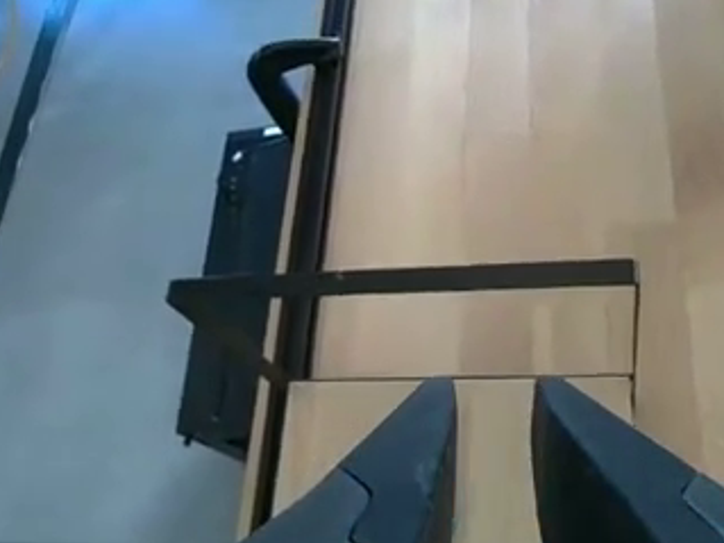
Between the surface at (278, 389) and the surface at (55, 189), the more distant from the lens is the surface at (55, 189).
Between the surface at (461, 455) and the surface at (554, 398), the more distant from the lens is the surface at (461, 455).
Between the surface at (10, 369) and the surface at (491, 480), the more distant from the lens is the surface at (10, 369).
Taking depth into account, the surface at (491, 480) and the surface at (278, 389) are 15 centimetres apart.
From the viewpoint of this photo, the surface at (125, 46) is 213 centimetres away.
